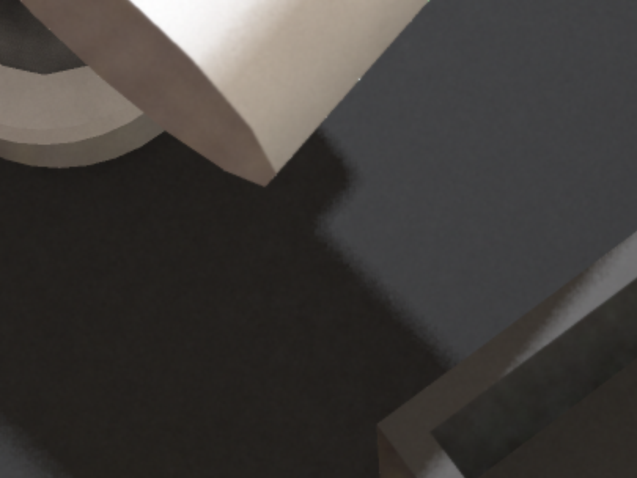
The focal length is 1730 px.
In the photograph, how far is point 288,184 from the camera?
0.608 meters

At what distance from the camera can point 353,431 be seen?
58.5 cm

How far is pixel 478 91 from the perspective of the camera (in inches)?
24.15

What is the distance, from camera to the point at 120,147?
60.1 cm

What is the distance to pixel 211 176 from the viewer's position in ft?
2.000

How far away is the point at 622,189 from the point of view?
23.72 inches
